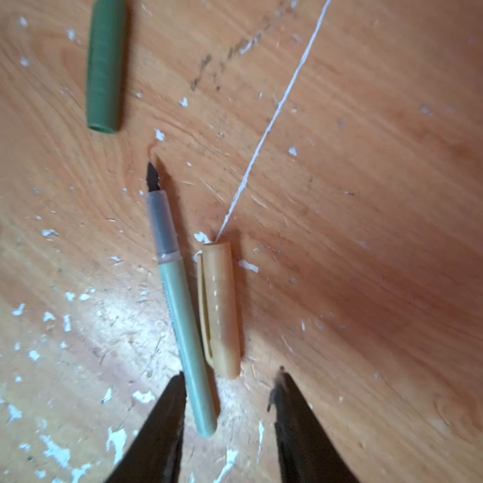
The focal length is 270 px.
What translation of the gripper, in its own frame, lands the fingertips on the smooth tan clipped cap at x=220, y=309?
left by 0.6 centimetres, up by 0.4 centimetres, forward by 3.4 centimetres
